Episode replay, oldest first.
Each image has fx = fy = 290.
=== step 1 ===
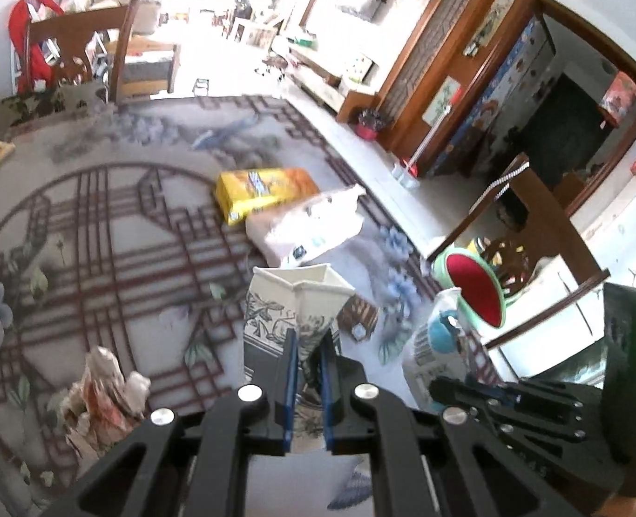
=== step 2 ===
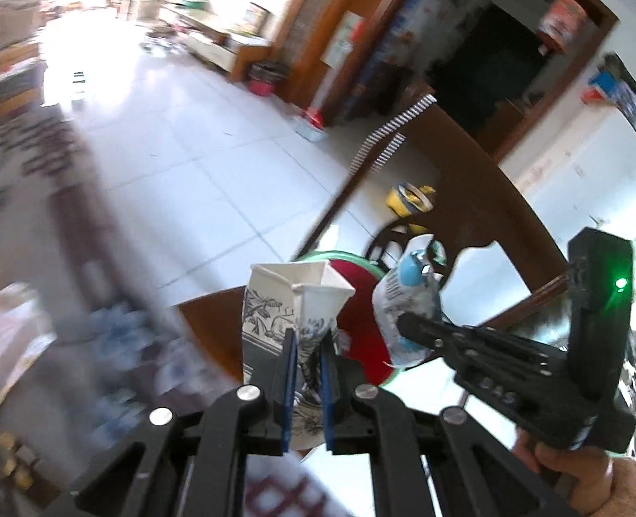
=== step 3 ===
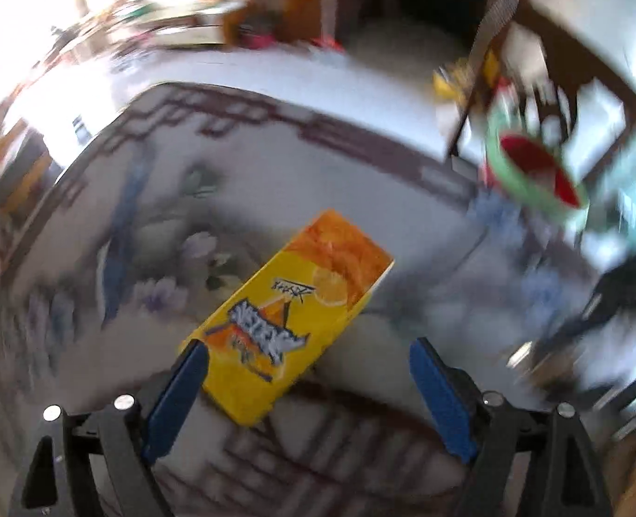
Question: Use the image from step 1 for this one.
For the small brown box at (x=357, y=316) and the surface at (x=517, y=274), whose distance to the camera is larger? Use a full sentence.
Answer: Seen from the camera, of the small brown box at (x=357, y=316) and the surface at (x=517, y=274) the further one is the surface at (x=517, y=274).

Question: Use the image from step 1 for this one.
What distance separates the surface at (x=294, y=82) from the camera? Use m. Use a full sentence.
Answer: The surface at (x=294, y=82) has a depth from the camera of 2.955 m.

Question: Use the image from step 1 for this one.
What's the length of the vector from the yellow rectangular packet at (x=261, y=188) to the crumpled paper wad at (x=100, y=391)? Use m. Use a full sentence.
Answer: The Euclidean distance from the yellow rectangular packet at (x=261, y=188) to the crumpled paper wad at (x=100, y=391) measures 0.288 m.

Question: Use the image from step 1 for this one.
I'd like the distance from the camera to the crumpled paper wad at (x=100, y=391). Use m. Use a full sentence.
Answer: The camera depth at the crumpled paper wad at (x=100, y=391) is 0.144 m.

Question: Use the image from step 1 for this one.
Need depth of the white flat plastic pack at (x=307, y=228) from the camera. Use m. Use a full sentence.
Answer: The distance from the camera to the white flat plastic pack at (x=307, y=228) is 0.344 m.

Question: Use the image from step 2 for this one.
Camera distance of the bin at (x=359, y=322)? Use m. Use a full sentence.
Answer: The bin at (x=359, y=322) sits 0.558 m from the camera.

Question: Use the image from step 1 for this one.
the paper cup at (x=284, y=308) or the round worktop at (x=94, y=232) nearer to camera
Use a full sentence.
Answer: When the paper cup at (x=284, y=308) and the round worktop at (x=94, y=232) are compared by distance to the camera, the closer is the paper cup.

